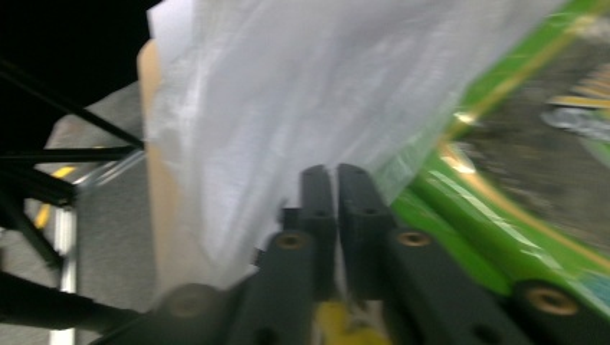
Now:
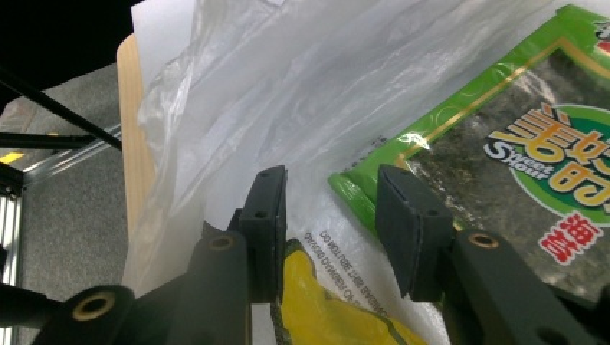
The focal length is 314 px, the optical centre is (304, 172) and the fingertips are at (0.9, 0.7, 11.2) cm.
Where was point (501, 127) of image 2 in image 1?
[562, 89]
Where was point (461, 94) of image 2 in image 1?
[511, 56]
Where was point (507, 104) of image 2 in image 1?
[569, 61]
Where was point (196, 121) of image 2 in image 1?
[217, 124]
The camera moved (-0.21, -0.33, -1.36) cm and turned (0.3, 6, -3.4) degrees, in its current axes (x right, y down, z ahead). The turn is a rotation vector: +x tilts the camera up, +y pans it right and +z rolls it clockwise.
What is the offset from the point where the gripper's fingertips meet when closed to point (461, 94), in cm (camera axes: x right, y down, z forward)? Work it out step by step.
Same point in image 1: (511, 56)
Lens distortion: small
Without the rotation = (511, 56) rotated by (-0.3, -6, 3.4) degrees = (472, 76)
Parallax in y = 76 - 94 = -18 px
Pixels from centre = 76 - 172 = -96 px
Depth = (focal length · move down - pixels from centre · move ahead) / parallax = (314 · (-0.33) - (-96) · (-1.36)) / (-18) = (-103.62 - 130.56) / (-18) = -234.18 / (-18) = 13.0 cm
Right of the camera = (x - centre x) · depth / focal length = (461 - 304) · 13.0 / 314 = 6.5 cm
Down from the camera = (y - centre y) · depth / focal length = (94 - 172) · 13.0 / 314 = -3.2 cm
From the fingertips = (right, down, depth) - fingertips = (6.5, -3.2, 13.0) - (0.9, 0.7, 11.2) = (5.6, -3.9, 1.8) cm
Would closing now pinch that exact spot? no
